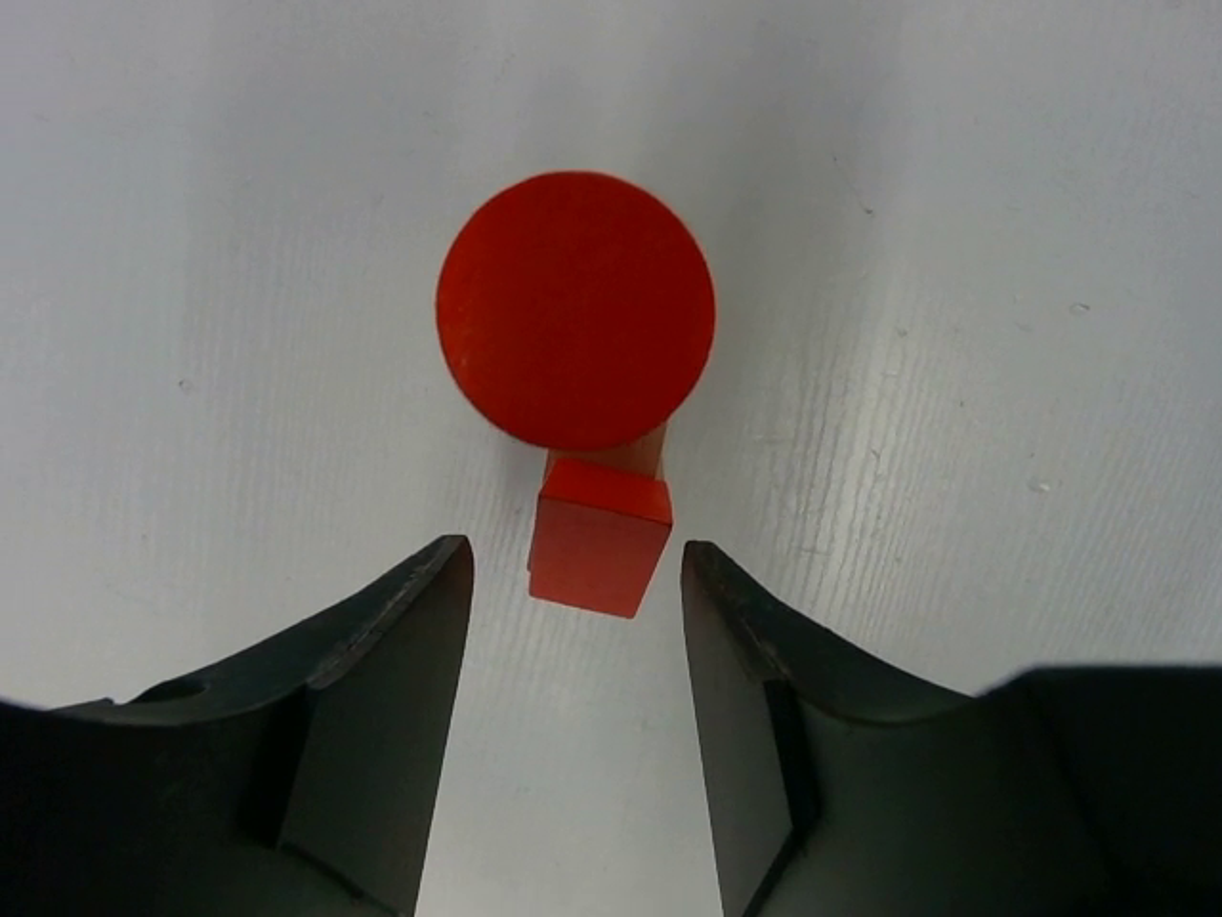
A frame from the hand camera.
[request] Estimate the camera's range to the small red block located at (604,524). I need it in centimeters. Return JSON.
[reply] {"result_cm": 14.0}
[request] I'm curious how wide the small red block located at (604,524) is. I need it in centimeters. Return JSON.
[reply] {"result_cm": 2.5}
